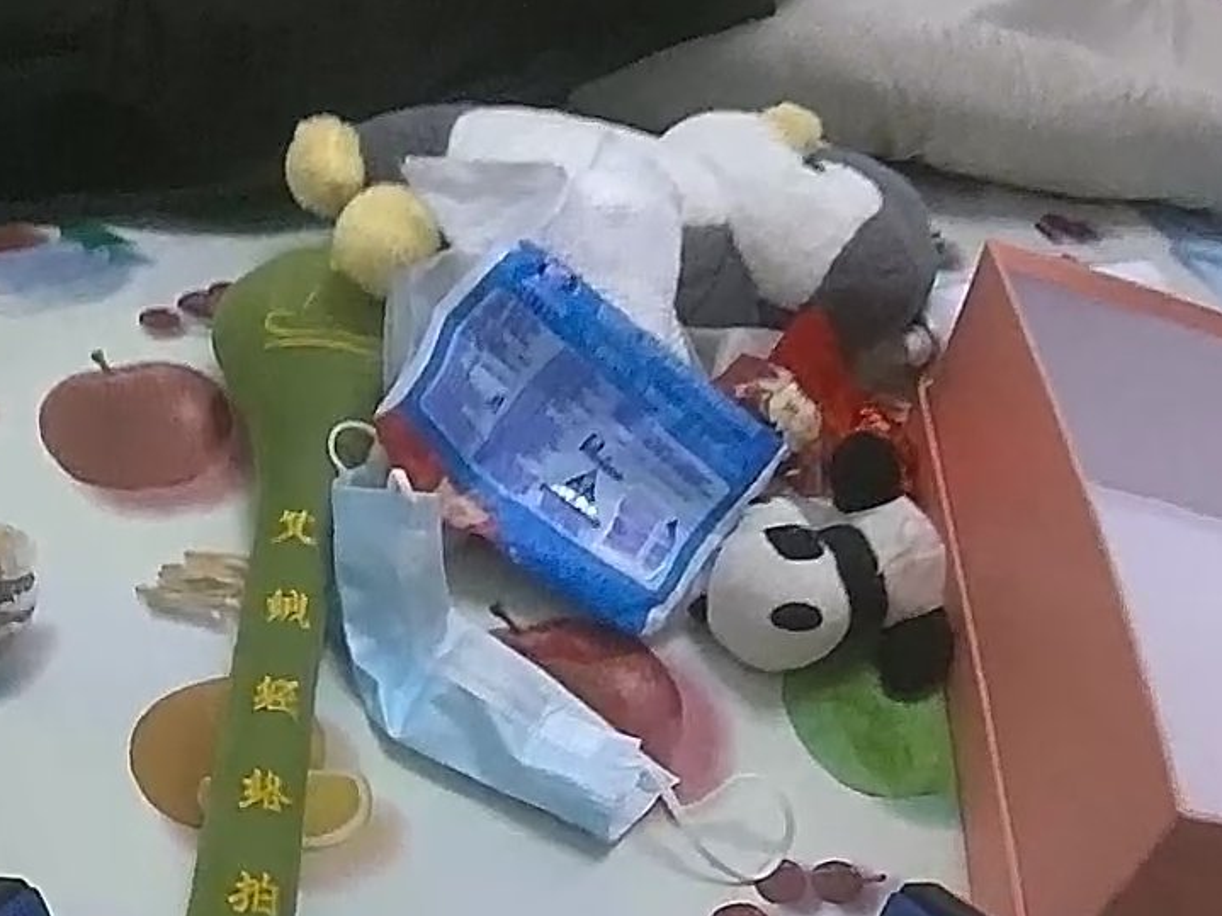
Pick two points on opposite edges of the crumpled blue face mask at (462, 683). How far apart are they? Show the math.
Physical span: about 14.0 cm
Endpoints: (334, 534), (603, 847)
Span in pixels = sqrt((603 - 334)^2 + (847 - 534)^2) = 413 px
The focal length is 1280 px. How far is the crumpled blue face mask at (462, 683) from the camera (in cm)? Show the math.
Depth = focal length * physical span / span in pixels = 1280 * 14.0 / 413 = 43.4 cm
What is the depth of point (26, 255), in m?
0.605
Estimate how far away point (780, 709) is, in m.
0.471
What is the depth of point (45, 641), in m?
0.440
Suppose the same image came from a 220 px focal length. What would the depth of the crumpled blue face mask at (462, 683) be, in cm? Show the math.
Depth = focal length * physical span / span in pixels = 220 * 14.0 / 413 = 7.5 cm
